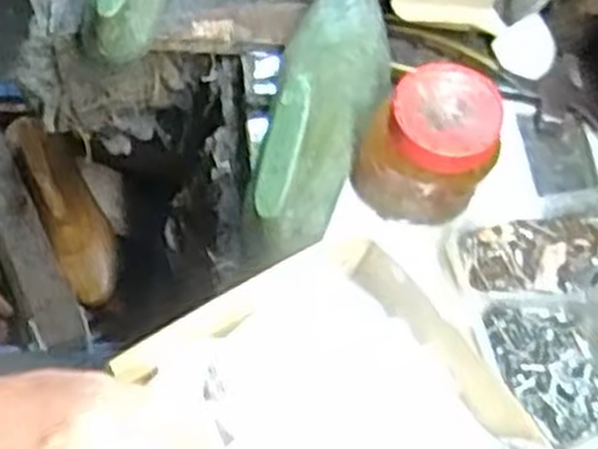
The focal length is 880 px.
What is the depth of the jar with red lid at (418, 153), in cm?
59.4
